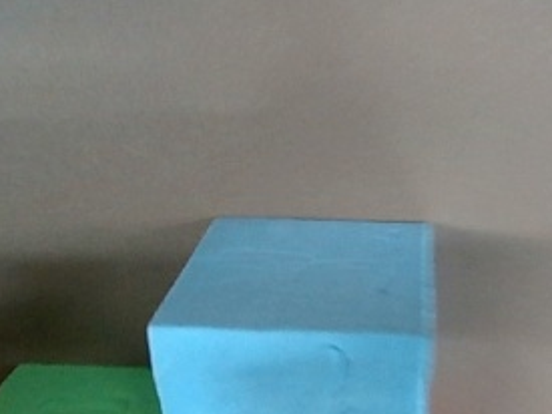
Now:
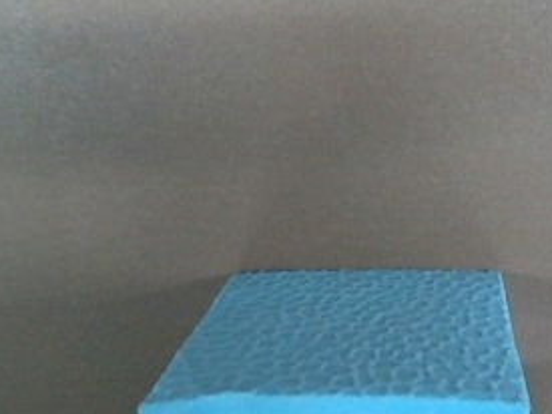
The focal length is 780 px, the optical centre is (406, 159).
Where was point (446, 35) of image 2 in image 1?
out of view
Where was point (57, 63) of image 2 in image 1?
out of view
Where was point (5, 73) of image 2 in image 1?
out of view
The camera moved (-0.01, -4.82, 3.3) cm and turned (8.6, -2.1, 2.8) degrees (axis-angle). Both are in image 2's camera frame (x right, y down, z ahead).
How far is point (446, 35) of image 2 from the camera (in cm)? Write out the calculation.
In image 1: out of view, so can't triangulate
Depth by eye ≈ 16.1 cm
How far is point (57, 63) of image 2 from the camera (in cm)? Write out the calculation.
In image 1: out of view, so can't triangulate
Depth by eye ≈ 16.6 cm
